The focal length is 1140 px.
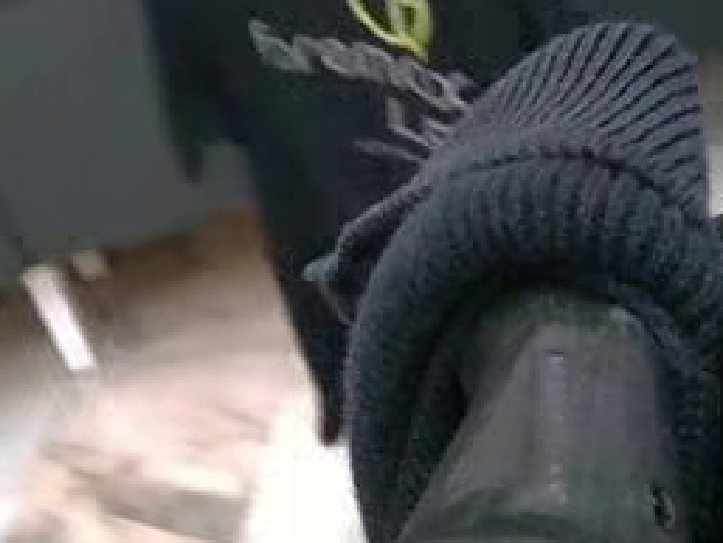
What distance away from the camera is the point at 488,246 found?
0.239 feet

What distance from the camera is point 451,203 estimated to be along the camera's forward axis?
0.246ft

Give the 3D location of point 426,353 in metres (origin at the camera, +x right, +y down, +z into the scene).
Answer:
(0.005, 0.005, 0.076)

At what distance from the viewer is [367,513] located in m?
0.086

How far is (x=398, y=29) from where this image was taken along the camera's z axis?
768 millimetres

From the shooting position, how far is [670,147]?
78 millimetres

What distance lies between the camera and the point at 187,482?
137.0 centimetres

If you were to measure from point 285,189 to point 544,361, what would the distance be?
91.4 centimetres

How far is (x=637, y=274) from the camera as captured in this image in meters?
0.071

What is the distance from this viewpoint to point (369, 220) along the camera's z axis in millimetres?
93

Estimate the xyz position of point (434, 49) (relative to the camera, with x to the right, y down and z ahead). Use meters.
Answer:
(0.051, -0.152, 0.755)

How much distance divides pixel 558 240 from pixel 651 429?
14 mm

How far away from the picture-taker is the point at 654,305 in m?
0.072

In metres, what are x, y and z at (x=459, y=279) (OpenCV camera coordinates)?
(0.007, 0.000, 0.074)
